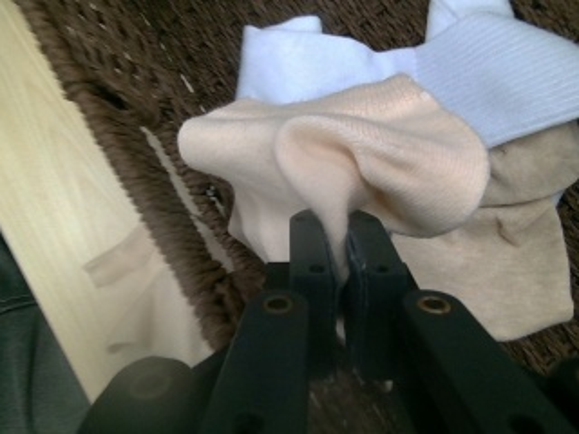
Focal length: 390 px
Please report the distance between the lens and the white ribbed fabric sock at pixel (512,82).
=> 0.180 metres
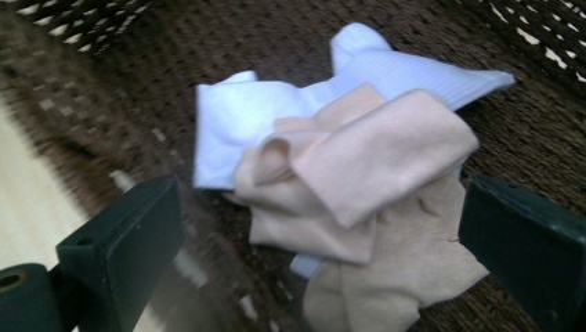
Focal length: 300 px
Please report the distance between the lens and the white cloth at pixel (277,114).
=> 0.206 metres
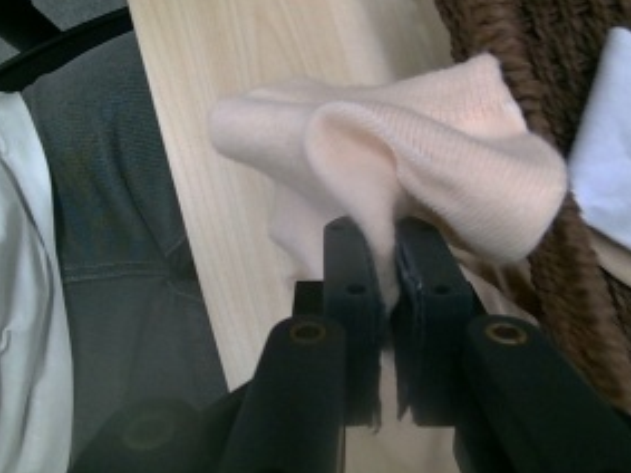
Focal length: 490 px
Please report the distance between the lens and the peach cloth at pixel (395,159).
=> 0.097 metres
